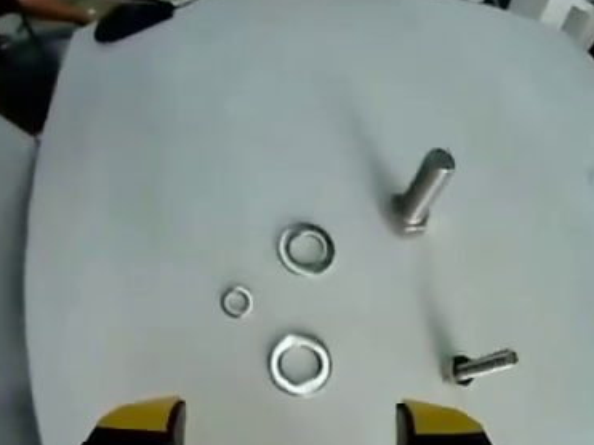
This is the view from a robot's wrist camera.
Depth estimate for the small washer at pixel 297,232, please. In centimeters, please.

21.7 cm from the camera.

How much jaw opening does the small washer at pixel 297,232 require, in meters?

Approximately 0.035 m.

